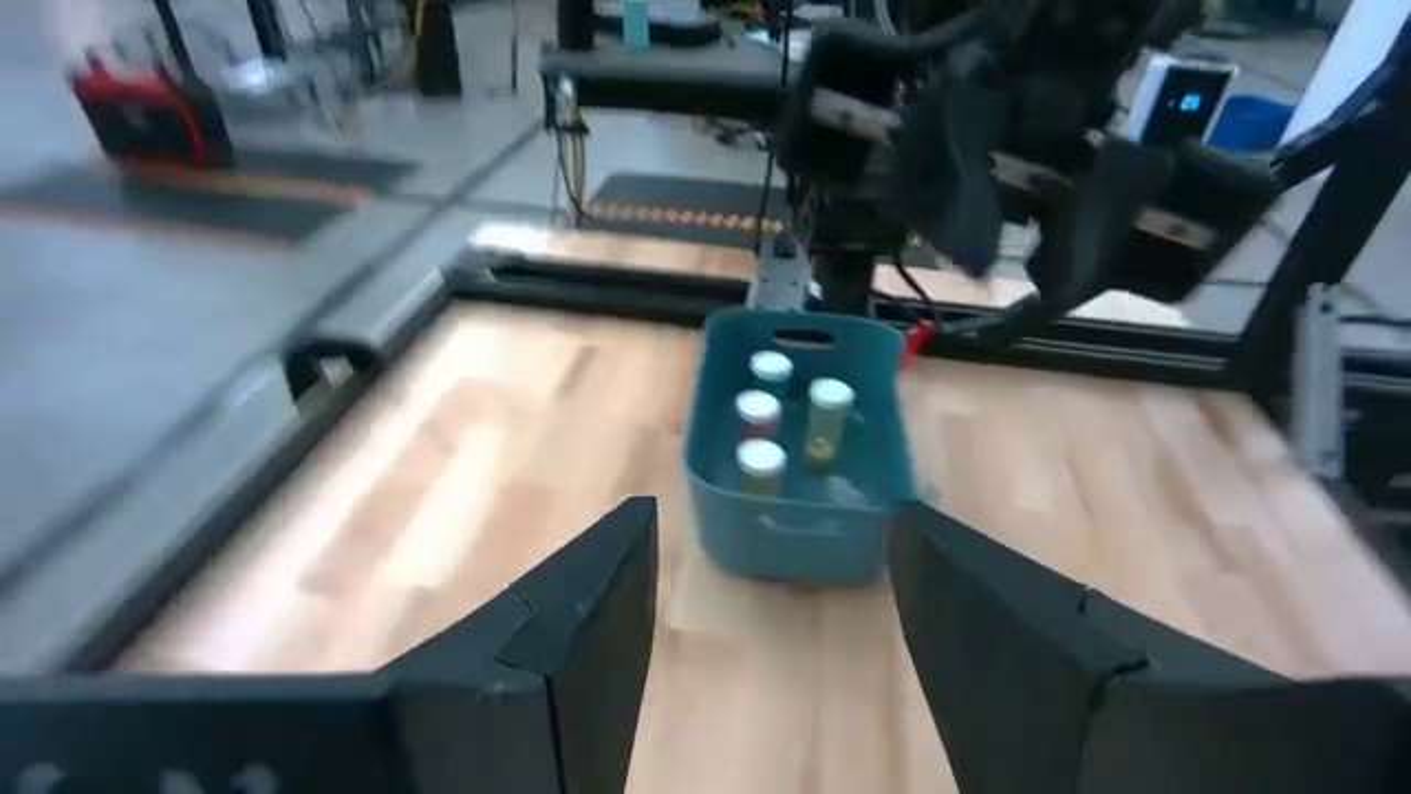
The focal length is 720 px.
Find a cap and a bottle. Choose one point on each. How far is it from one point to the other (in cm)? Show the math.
Cap: at (761, 459), depth ≈ 43.2 cm
Bottle: at (830, 393), depth ≈ 49.9 cm
Gap across the image ≈ 6.6 cm
Depth gap = 49.9 − 43.2 = 6.7 cm
Distance = √(gap across the image² + depth gap²) = √(6.6² + 6.7²) = 9.4 cm
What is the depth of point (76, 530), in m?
1.52
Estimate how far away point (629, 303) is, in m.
0.69
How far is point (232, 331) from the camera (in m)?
2.17
